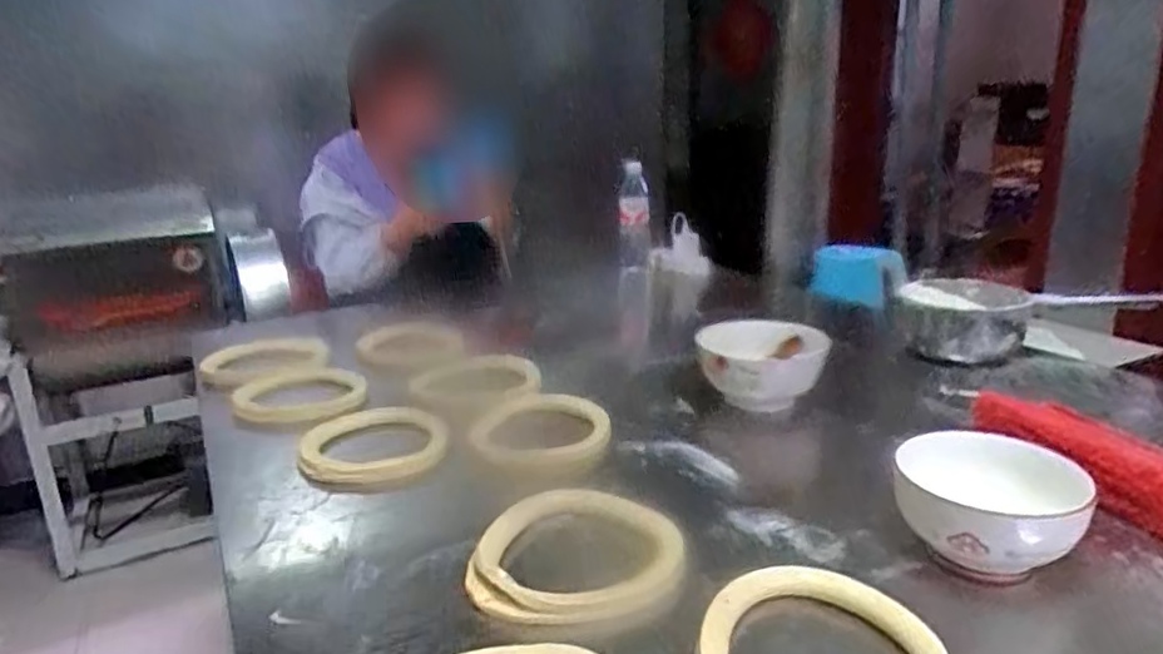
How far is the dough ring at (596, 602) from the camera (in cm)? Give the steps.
Edges: (469, 558), (687, 556)
Real size ≈ 17.5 cm
Size in the image = √((687 − 469)² + (558 − 556)²) = 218 px
Focal length ≈ 740 px
Depth = focal length × real size ÷ size in the image = 740 × 17.5 ÷ 218 = 59.4 cm
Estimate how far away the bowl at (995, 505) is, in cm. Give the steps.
Edges: (895, 502), (1097, 502)
Real size ≈ 15.7 cm
Size in the image = 1097 − 895 = 202 px
Depth = focal length × real size ÷ size in the image = 740 × 15.7 ÷ 202 = 57.5 cm
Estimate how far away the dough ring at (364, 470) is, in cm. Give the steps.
Edges: (297, 454), (449, 442)
Real size ≈ 16.7 cm
Size in the image = √((449 − 297)² + (454 − 442)²) = 152 px
Depth = focal length × real size ÷ size in the image = 740 × 16.7 ÷ 152 = 81.3 cm
